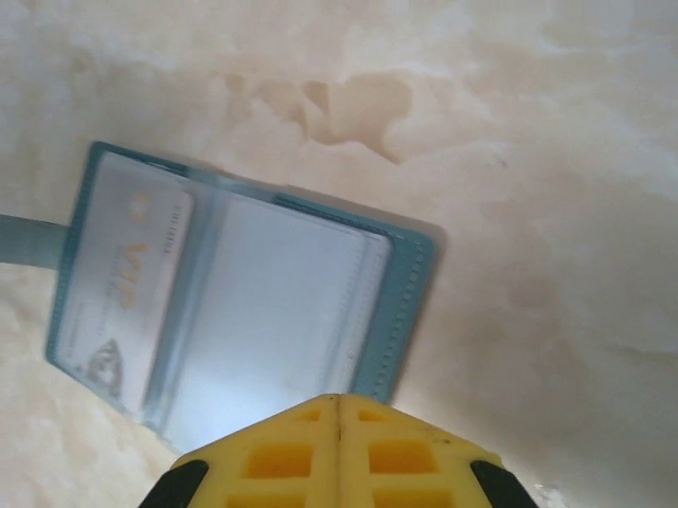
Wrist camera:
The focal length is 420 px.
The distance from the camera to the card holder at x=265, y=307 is 13.7 cm.
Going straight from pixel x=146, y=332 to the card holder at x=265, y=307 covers 5.4 cm.
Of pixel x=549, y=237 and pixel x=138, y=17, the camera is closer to pixel x=549, y=237.
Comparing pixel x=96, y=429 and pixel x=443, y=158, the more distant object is pixel x=96, y=429.
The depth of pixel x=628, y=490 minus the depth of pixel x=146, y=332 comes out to -5.5 cm.
